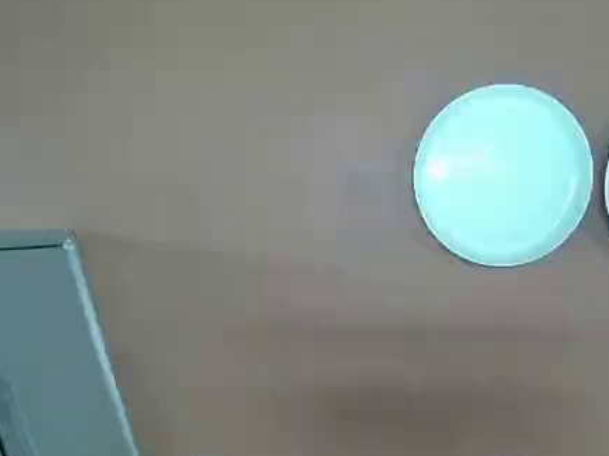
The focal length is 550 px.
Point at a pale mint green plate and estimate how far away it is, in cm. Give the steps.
Location: (502, 170)
Edge pixels: (503, 85), (503, 266)
Apparent span = 266 - 85 = 181 px
Actual span ≈ 18.5 cm
Distance from the camera = focal length · actual span / apparent span = 550 · 18.5 / 181 = 56.2 cm
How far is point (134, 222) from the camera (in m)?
0.589
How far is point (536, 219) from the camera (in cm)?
58.0
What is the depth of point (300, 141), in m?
0.575
